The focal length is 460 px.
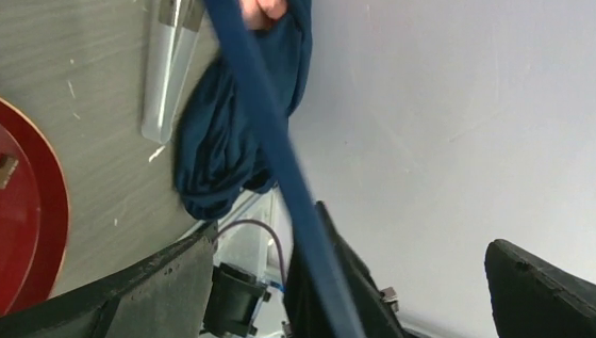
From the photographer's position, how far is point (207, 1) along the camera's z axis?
165mm

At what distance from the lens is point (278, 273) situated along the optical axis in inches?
39.62

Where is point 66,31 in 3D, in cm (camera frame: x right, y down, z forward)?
(-19.2, -11.5, 41.2)

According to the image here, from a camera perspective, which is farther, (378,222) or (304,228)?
(378,222)

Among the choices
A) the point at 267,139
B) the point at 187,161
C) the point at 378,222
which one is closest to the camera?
the point at 267,139

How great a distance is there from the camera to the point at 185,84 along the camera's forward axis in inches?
22.91

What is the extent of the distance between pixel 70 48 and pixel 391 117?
1.607 ft

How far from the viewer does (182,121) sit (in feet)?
1.946

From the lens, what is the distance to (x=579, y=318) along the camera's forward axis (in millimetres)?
75

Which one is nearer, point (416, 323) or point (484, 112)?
point (484, 112)

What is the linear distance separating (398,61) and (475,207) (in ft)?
0.926

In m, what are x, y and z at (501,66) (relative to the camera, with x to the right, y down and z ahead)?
(0.298, -0.150, 0.643)

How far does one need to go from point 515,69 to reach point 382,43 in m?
0.204

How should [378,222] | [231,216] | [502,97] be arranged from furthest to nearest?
[378,222] > [231,216] > [502,97]

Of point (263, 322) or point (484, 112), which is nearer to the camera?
point (263, 322)

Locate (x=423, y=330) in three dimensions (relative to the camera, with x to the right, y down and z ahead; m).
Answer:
(0.268, 0.344, 0.951)

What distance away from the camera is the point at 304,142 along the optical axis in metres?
0.866

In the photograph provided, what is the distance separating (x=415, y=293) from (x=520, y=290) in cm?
86.2

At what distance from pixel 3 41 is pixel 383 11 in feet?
1.613

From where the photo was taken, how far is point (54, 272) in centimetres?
45.2

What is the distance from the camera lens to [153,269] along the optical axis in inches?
4.14

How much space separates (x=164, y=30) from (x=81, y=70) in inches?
3.64

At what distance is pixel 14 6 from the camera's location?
36.6cm
